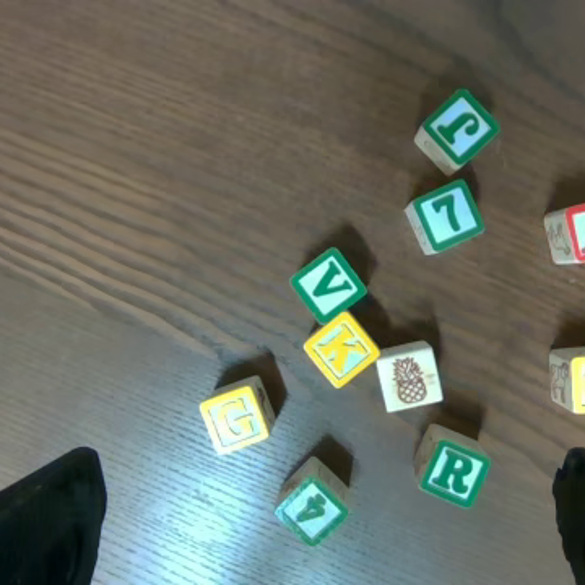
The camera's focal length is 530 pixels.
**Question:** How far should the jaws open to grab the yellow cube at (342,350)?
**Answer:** 30 millimetres.

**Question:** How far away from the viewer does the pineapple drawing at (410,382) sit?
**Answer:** 275 millimetres.

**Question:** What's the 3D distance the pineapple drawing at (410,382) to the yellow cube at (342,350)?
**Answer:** 39 millimetres.

